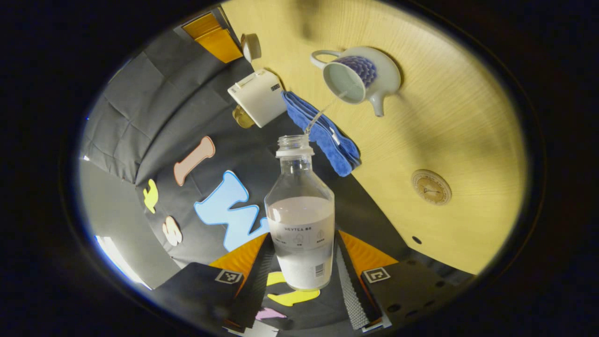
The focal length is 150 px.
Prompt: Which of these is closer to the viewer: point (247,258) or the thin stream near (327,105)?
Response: Point (247,258).

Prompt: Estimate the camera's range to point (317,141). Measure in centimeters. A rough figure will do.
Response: 51 cm.

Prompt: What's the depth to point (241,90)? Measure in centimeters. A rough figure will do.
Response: 39 cm.

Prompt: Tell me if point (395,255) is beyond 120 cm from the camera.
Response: No.

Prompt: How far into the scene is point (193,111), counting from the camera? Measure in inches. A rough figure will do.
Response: 20 in.

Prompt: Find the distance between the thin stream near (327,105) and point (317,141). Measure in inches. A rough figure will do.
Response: 8 in.

